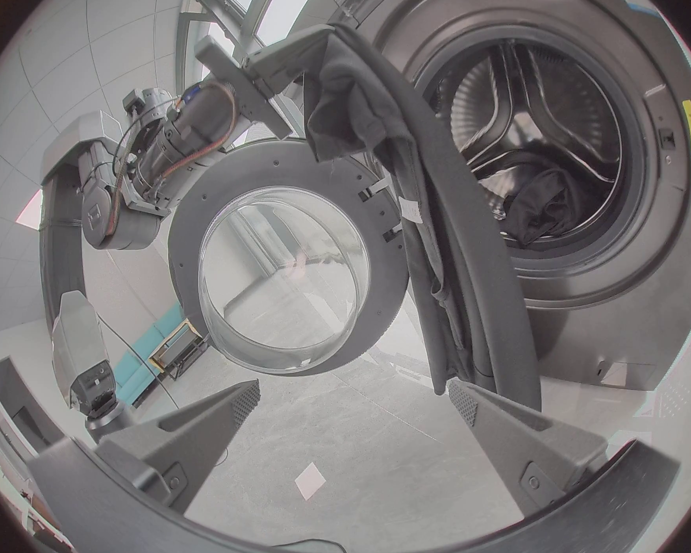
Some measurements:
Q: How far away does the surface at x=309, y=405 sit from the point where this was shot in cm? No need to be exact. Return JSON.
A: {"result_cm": 66}
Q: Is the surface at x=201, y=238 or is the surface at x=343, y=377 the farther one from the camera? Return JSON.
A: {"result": "surface at x=343, y=377"}
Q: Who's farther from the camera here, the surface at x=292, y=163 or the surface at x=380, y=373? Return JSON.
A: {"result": "surface at x=380, y=373"}
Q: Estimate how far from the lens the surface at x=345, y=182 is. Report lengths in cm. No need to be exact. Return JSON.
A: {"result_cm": 30}
